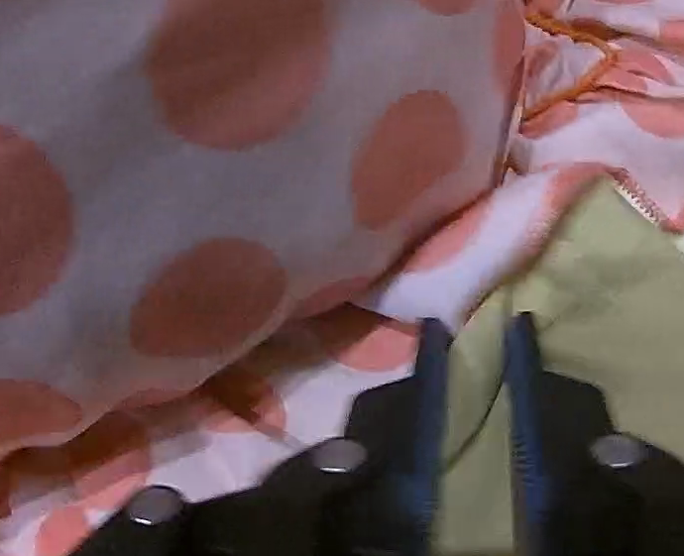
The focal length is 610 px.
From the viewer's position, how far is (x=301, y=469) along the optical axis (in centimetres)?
8.3

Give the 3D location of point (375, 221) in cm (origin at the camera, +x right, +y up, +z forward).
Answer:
(0.6, 1.0, 11.3)

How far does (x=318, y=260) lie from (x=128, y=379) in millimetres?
42

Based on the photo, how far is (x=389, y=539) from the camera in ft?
0.24

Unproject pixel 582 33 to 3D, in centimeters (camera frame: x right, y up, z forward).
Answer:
(6.0, 6.3, 14.0)

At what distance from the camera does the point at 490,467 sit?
0.354 feet

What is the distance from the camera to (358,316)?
0.13m

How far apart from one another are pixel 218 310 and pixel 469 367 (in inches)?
1.90

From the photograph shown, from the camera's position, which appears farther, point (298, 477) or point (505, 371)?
point (505, 371)

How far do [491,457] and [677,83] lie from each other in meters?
0.10

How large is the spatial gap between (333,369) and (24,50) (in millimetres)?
84

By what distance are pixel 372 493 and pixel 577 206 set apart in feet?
0.25

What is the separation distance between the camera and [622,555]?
2.63 inches

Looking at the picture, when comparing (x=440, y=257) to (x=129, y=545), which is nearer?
(x=129, y=545)

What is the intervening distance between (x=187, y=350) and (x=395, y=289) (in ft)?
0.14

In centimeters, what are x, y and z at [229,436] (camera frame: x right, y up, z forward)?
(-2.4, -3.3, 12.3)

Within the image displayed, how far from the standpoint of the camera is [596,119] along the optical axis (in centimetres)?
12.8

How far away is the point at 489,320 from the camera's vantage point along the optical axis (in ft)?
0.39

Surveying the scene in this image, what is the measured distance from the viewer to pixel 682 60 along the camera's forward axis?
0.13 metres

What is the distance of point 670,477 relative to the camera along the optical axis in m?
0.07

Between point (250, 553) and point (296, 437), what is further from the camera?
point (296, 437)
